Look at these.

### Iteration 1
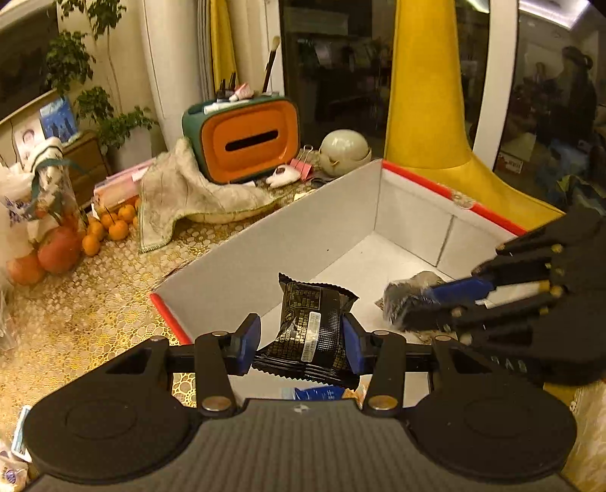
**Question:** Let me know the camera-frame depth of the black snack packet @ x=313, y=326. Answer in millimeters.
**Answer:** 138 mm

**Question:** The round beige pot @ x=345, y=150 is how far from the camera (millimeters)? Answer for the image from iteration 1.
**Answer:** 446 mm


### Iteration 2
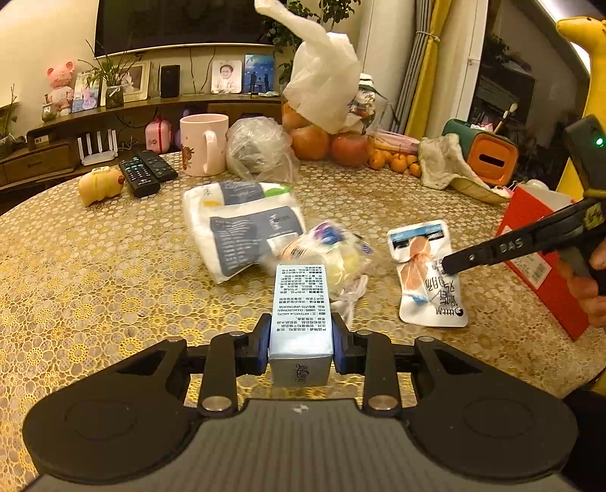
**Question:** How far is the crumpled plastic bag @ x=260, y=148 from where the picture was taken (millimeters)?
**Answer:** 418 mm

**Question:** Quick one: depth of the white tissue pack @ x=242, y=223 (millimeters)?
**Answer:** 255 mm

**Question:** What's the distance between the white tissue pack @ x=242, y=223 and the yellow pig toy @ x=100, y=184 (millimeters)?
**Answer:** 258 mm

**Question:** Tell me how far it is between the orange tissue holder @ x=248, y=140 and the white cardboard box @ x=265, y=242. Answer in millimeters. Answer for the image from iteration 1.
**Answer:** 286 mm

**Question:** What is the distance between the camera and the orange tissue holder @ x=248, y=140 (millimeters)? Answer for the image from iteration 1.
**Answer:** 455 mm

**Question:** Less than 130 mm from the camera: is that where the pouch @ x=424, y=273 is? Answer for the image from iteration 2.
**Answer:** nope

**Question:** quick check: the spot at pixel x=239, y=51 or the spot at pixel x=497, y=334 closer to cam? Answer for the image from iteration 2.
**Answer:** the spot at pixel x=497, y=334

